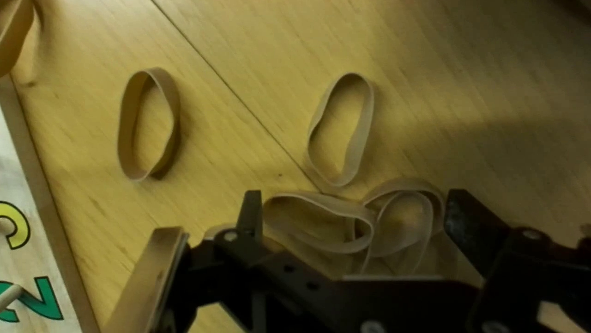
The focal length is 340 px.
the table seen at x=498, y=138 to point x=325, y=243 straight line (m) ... 0.099
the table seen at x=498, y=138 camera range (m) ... 0.163
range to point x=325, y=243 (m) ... 0.179
